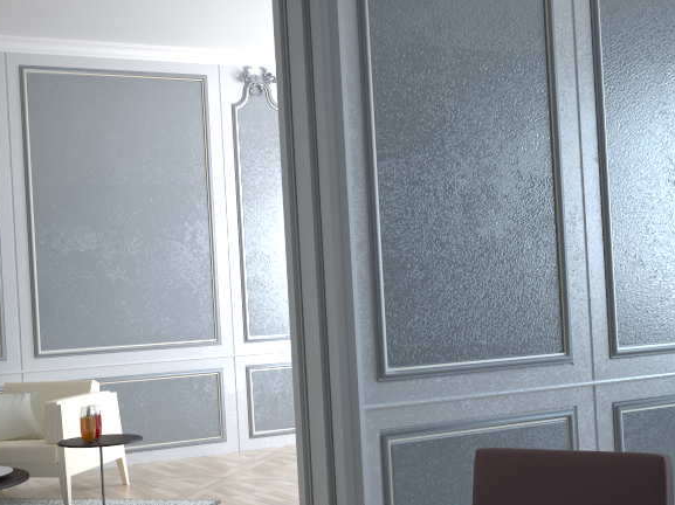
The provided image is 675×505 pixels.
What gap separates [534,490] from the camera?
2.46 metres

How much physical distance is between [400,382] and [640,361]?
3.49ft

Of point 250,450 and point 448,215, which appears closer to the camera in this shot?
point 448,215

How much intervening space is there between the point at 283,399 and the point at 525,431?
378 centimetres

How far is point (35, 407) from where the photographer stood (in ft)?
19.0

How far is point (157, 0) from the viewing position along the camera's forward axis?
19.2 ft

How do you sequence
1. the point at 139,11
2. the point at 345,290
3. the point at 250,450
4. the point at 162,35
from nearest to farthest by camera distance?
the point at 345,290
the point at 139,11
the point at 162,35
the point at 250,450

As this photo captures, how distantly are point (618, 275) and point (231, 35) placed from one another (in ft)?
11.9

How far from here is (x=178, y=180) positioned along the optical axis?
693 centimetres

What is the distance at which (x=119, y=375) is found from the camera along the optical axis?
6.62 metres

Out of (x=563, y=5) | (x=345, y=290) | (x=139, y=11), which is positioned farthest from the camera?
(x=139, y=11)

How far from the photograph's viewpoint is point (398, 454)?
3.33 metres

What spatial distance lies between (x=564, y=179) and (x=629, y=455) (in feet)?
5.14

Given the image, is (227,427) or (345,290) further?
(227,427)

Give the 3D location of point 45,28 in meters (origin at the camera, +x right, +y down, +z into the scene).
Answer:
(-1.77, -1.36, 6.23)

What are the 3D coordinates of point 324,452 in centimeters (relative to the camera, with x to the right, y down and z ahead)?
(-4, 65, 335)

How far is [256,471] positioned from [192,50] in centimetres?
284

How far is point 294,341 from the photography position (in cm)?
350

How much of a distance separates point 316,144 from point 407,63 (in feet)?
1.36

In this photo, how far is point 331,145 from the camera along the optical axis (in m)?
3.29

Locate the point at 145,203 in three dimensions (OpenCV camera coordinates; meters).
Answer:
(-1.27, -0.32, 6.80)

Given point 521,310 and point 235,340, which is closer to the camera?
point 521,310

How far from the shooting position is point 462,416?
348 cm
